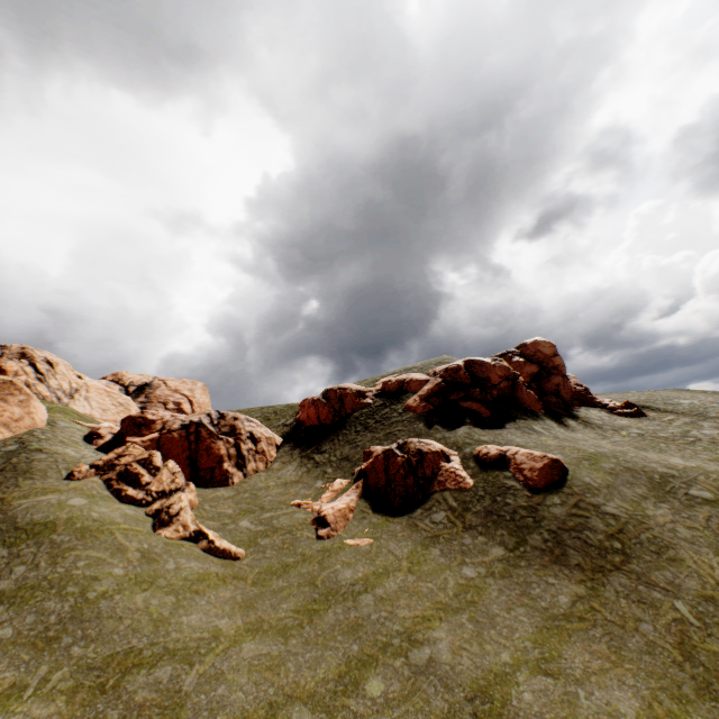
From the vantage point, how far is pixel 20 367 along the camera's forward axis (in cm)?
4328

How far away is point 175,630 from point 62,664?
3061mm

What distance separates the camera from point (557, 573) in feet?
49.6

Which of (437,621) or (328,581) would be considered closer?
(437,621)

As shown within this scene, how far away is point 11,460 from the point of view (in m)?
20.4

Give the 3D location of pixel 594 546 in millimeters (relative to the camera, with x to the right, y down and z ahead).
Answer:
(10434, 8292, 15938)

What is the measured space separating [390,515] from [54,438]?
24206 millimetres

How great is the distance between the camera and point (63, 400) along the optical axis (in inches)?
1790

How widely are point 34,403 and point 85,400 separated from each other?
2360 cm

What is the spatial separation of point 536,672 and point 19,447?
94.9ft

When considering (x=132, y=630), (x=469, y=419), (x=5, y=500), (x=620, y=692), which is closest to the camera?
(x=620, y=692)

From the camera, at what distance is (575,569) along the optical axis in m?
15.1

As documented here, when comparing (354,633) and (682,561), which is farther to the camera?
(682,561)

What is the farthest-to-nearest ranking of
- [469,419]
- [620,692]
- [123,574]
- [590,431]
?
[590,431] > [469,419] > [123,574] > [620,692]

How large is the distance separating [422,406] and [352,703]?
21.1m

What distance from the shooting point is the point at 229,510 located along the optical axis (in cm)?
2252

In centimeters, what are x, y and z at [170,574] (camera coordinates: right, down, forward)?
(-791, 899, 1502)

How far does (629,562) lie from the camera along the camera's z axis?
15.0 meters

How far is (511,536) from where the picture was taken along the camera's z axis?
1736 centimetres

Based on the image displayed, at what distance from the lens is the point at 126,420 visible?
93.5 ft

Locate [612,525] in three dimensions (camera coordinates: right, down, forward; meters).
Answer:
(11.77, 7.70, 16.70)

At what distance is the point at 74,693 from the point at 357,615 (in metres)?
8.79

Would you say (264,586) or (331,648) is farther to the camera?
(264,586)
